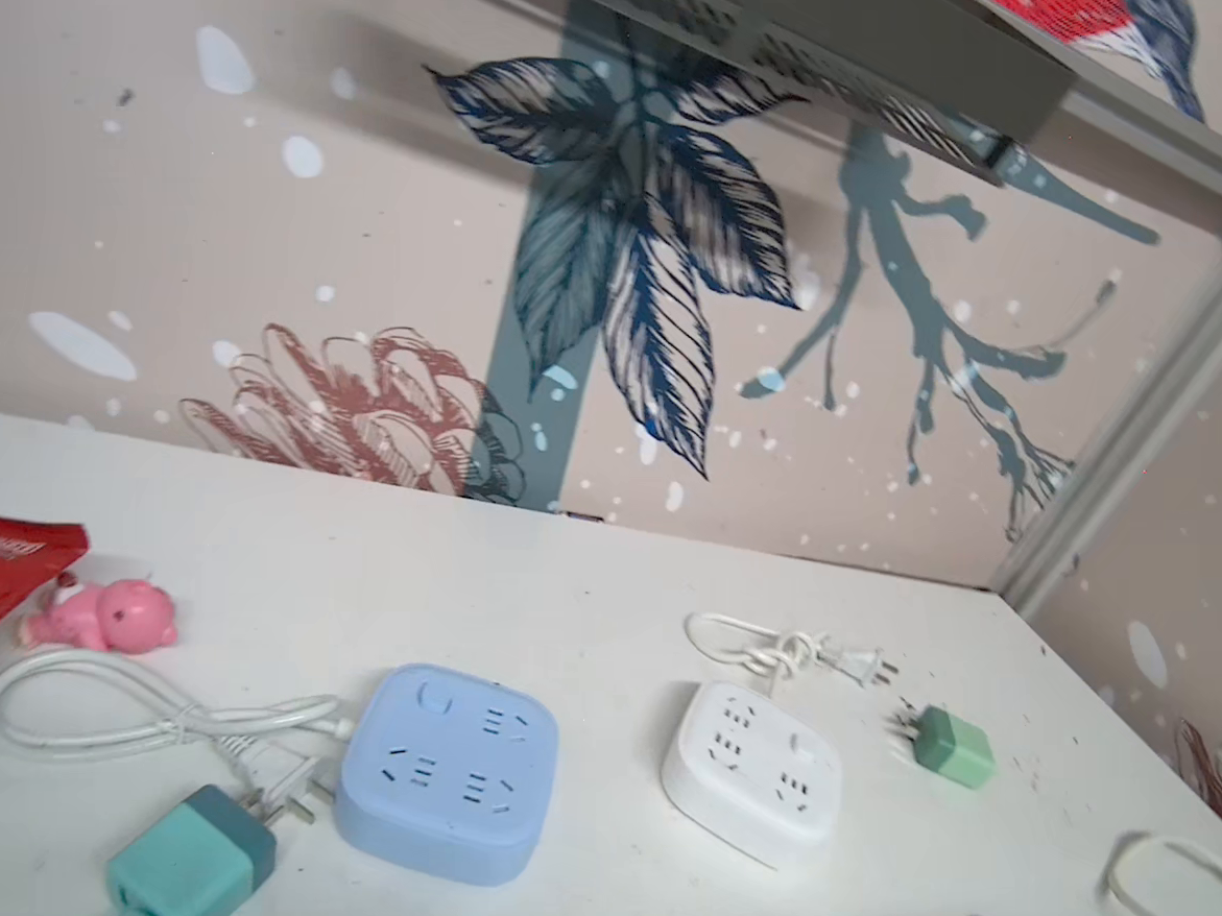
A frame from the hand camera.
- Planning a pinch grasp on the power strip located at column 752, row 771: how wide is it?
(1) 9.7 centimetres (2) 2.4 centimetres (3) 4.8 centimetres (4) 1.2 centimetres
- 1
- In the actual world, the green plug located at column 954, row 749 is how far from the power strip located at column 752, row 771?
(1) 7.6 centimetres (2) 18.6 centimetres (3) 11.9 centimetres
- 2
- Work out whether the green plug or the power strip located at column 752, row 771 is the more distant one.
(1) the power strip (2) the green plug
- 2
